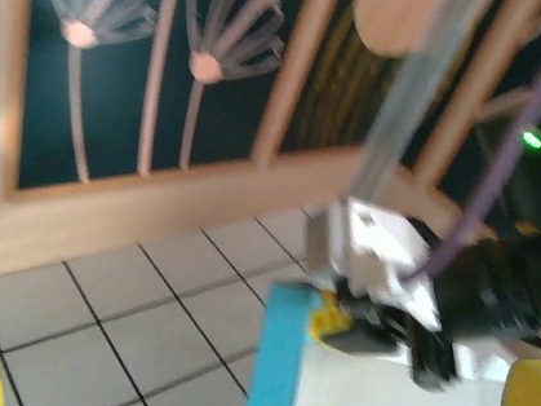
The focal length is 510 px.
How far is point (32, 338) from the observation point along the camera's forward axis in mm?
497

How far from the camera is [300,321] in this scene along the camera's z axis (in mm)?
289

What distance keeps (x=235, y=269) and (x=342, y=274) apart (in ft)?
1.416

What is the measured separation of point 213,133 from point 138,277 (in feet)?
0.642

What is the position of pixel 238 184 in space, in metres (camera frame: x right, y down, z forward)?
(-0.045, -0.026, 0.710)

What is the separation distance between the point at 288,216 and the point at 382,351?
497mm

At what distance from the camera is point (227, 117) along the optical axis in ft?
2.026

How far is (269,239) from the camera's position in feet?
2.486

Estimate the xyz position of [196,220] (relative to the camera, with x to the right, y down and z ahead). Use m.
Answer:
(-0.102, 0.024, 0.701)

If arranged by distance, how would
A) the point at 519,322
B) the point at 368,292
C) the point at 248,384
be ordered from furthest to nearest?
the point at 248,384 > the point at 519,322 > the point at 368,292

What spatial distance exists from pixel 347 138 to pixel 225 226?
0.243 m

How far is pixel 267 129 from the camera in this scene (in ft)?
2.223

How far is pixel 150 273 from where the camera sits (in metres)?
0.621

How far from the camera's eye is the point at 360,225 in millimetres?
270

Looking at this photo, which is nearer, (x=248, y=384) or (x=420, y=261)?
(x=420, y=261)

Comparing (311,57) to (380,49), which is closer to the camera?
(311,57)

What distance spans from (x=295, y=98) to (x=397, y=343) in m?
0.414

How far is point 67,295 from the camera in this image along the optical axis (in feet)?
1.811

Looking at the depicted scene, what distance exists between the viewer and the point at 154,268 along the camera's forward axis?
63.3cm

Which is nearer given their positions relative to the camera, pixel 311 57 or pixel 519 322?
pixel 519 322

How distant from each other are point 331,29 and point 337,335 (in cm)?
43.5

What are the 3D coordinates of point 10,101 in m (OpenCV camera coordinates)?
(-0.228, -0.089, 0.434)

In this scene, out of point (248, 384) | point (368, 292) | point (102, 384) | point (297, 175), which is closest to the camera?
point (368, 292)
